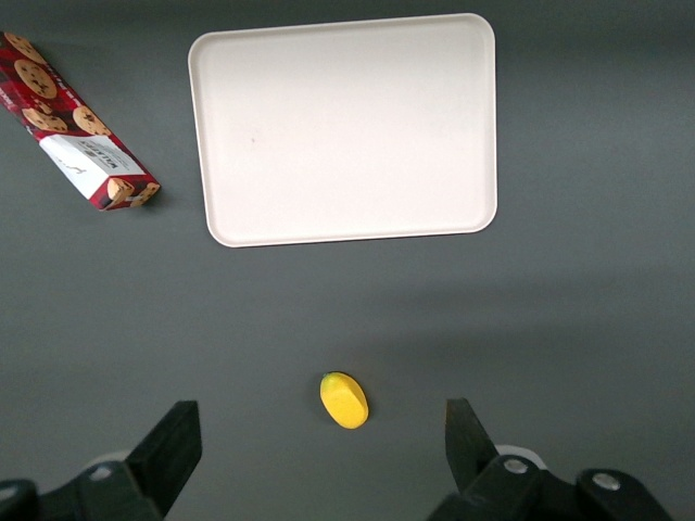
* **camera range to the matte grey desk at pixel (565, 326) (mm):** 580
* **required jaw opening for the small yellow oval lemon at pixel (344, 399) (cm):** 6
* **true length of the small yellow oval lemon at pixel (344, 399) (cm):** 8
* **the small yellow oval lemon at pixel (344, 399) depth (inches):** 22
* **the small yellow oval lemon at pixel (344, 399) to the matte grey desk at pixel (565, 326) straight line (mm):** 320
